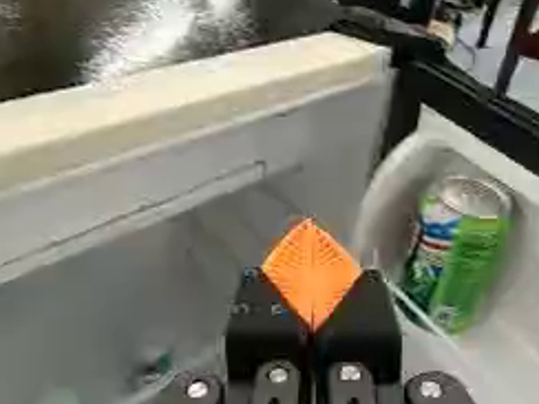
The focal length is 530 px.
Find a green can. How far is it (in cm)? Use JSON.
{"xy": [462, 224], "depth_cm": 35.7}
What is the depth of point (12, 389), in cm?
58.7
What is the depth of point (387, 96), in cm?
44.7
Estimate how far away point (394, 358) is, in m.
0.14
